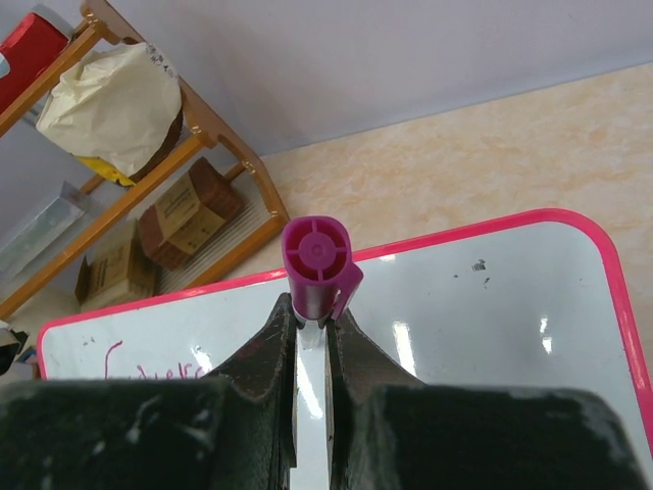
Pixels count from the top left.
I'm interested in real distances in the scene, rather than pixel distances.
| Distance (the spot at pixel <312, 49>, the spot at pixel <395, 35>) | 10.5 cm. |
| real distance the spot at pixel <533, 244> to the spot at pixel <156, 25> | 54.9 cm. |
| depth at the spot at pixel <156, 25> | 51.8 cm. |
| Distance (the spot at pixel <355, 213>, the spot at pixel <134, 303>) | 28.2 cm. |
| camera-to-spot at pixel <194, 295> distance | 26.0 cm. |
